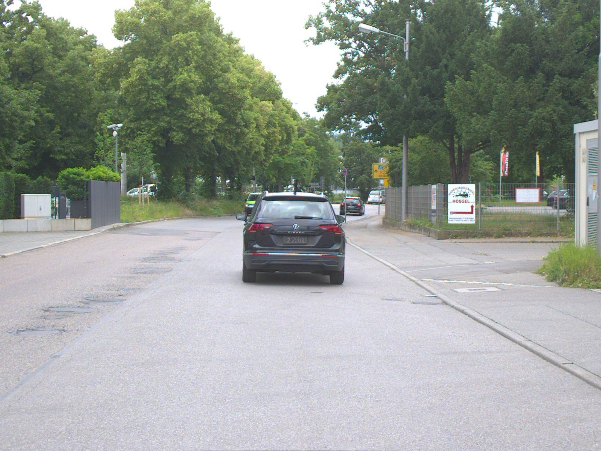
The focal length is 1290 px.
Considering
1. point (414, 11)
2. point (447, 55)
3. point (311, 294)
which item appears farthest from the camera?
point (414, 11)

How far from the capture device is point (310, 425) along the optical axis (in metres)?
8.77

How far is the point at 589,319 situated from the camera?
16070 millimetres

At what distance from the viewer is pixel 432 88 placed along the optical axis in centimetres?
4992

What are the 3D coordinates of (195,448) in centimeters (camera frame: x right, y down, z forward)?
(-65, 136, 791)

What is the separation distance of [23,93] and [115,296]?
50.7m

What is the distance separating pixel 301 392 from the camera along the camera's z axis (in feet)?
33.5

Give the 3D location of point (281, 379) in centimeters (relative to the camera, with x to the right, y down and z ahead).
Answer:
(-16, 129, 1089)

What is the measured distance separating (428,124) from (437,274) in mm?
24620

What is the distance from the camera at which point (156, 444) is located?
798cm

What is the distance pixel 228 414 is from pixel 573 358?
4748 millimetres

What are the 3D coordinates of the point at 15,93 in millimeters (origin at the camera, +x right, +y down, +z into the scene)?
(-15042, -6944, 67742)

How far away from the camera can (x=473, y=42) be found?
1988 inches

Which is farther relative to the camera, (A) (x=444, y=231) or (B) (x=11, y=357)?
(A) (x=444, y=231)

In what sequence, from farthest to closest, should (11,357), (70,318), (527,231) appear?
(527,231), (70,318), (11,357)

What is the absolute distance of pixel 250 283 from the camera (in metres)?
22.5

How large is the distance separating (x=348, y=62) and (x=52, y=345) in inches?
2177

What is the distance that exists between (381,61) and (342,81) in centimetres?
678

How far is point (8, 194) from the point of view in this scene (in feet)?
154

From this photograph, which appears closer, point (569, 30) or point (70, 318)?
point (70, 318)

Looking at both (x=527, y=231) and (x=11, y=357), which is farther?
(x=527, y=231)

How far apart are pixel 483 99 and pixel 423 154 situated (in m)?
12.2

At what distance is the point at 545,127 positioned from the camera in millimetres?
40697
